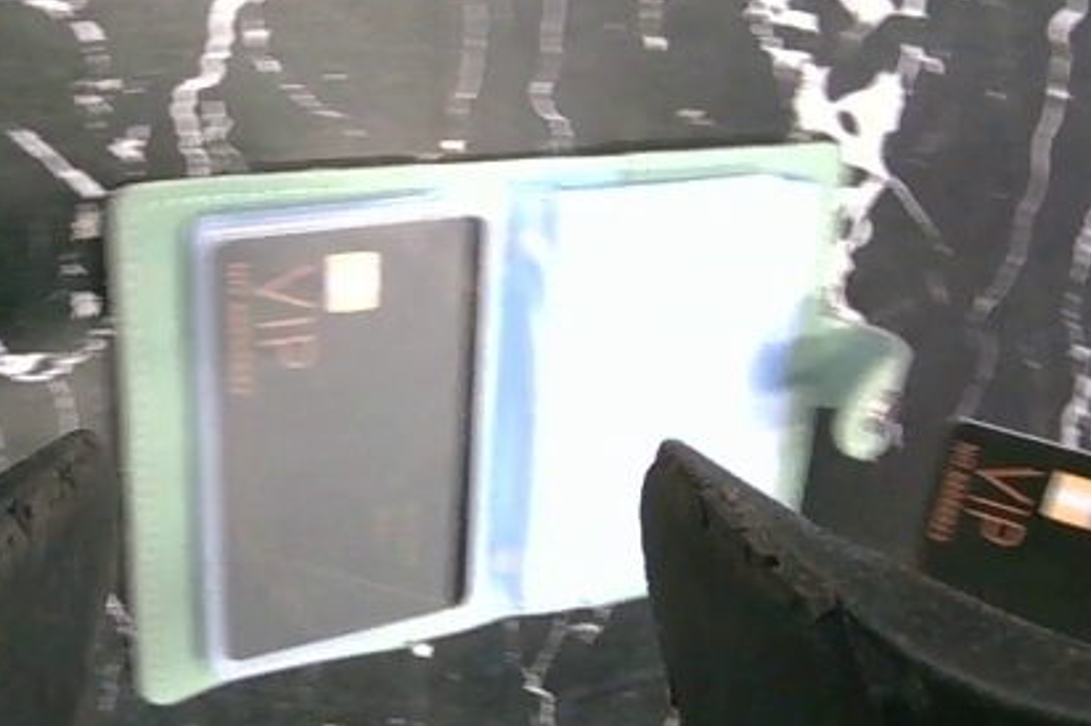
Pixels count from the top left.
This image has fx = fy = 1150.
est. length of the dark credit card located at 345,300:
8.2 centimeters
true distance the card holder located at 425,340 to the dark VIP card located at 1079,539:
13.9 centimeters
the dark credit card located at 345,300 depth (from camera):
21.5 centimeters
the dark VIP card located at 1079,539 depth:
23.0 centimeters
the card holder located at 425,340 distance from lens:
22.4 centimeters
